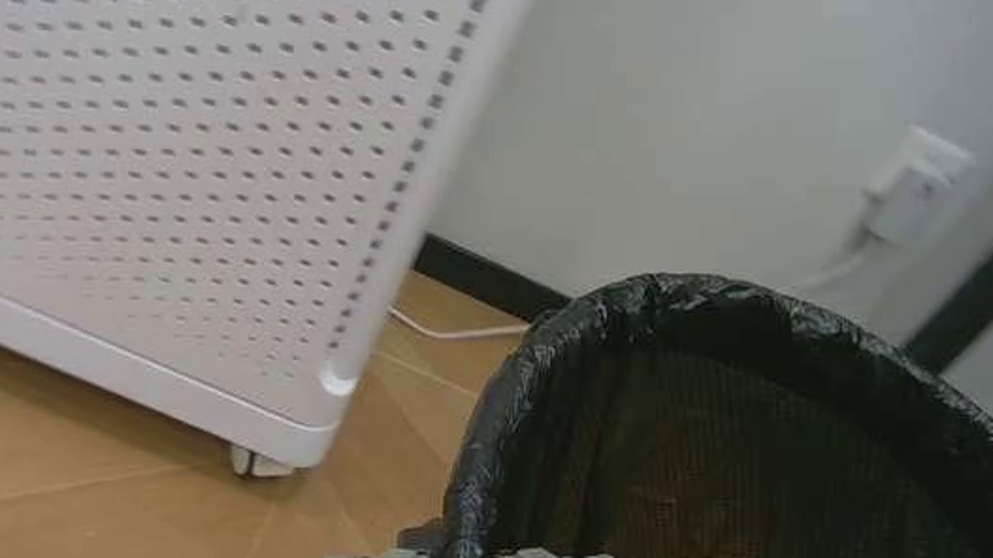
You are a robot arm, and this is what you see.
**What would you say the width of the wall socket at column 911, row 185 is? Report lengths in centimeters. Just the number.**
8.3

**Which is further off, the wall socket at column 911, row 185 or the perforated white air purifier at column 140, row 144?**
wall socket

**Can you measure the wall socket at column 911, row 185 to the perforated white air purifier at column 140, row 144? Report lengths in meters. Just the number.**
0.846

